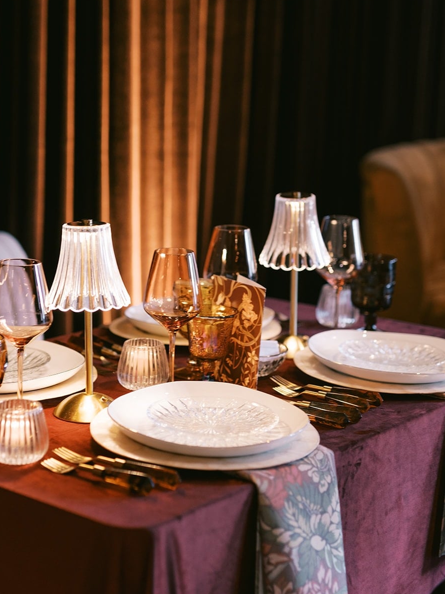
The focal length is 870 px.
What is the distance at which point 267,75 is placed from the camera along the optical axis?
11.0 feet

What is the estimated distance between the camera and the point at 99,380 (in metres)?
1.43

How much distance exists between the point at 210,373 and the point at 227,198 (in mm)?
2028

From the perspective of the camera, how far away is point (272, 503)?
1.02m

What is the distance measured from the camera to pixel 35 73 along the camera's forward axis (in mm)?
2369

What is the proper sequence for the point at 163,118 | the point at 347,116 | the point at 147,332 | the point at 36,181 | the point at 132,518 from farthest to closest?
the point at 347,116, the point at 163,118, the point at 36,181, the point at 147,332, the point at 132,518

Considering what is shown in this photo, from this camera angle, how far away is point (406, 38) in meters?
3.92

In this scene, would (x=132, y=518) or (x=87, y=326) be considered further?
(x=87, y=326)

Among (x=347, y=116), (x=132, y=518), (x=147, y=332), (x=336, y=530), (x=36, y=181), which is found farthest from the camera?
(x=347, y=116)

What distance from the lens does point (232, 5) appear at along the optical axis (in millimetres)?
3250

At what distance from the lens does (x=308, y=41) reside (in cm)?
352

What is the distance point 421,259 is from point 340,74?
41.2 inches

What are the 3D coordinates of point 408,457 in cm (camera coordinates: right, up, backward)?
(27, -24, -130)

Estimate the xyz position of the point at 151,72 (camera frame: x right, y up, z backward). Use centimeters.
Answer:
(-24, 75, -290)

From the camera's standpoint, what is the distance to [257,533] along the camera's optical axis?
1.03m

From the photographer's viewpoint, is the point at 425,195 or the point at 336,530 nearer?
the point at 336,530

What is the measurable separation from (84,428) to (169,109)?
1964 millimetres

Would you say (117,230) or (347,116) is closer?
(117,230)

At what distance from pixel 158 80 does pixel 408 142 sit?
5.09ft

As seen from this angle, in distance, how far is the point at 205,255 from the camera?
11.0 feet

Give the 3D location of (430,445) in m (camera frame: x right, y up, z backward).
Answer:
(0.32, -0.23, -1.34)

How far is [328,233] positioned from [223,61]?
173 cm

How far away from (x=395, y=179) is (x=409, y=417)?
1959 millimetres
